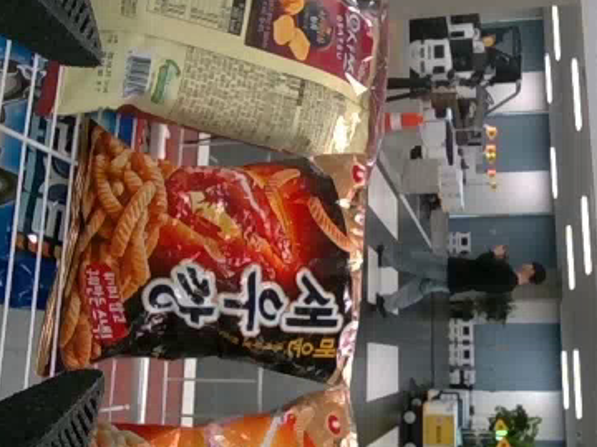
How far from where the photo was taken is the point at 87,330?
424 mm

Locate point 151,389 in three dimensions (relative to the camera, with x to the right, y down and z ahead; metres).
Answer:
(-0.112, 0.128, 0.515)

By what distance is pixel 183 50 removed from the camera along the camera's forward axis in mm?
442

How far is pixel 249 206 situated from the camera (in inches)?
17.29

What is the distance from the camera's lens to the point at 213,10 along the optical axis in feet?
1.475

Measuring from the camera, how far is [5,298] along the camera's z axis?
48.2 cm

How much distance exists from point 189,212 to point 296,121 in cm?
11.1

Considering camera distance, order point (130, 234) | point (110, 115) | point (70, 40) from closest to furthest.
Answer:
point (70, 40) < point (130, 234) < point (110, 115)

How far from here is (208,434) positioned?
0.424 meters

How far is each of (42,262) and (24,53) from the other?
6.45 inches

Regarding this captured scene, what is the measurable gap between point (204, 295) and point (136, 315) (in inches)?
1.72

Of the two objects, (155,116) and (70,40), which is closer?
(70,40)

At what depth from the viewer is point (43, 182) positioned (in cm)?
50.4

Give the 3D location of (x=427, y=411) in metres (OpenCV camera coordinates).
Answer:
(1.408, 2.064, 7.077)

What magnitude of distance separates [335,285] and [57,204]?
8.50 inches

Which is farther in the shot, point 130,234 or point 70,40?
point 130,234

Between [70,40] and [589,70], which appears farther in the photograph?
[589,70]

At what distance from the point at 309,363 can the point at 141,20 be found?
25.7 centimetres

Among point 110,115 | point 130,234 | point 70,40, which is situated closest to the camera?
point 70,40

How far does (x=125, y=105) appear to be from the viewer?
45.7 cm

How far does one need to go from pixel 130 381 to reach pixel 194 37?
26.1cm

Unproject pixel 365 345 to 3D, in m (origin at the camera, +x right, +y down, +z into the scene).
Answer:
(0.596, 1.074, 5.746)

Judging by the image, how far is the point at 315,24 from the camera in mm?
487
